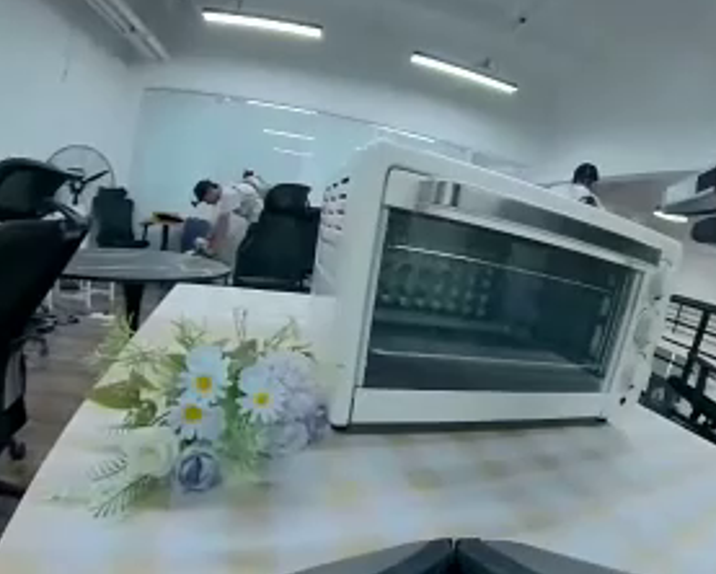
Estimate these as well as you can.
> How far into the scene is the oven at (489, 316), counting from the camera (metres)?
About 0.39 metres.
> Check whether the distance from the camera to pixel (267, 65) is below 7 metres.
Yes.
> I need to know which of pixel (306, 94) and pixel (169, 567) is farther from the camera.
Pixel (306, 94).
> Would you say pixel (146, 71) or pixel (412, 518) is farther from the camera?
Pixel (146, 71).
> Estimate the camera's range to pixel (502, 32). Use metres.
About 4.55 metres.
> How far into the scene is pixel (513, 40), counting from the camera (metres)?
About 4.63 metres.
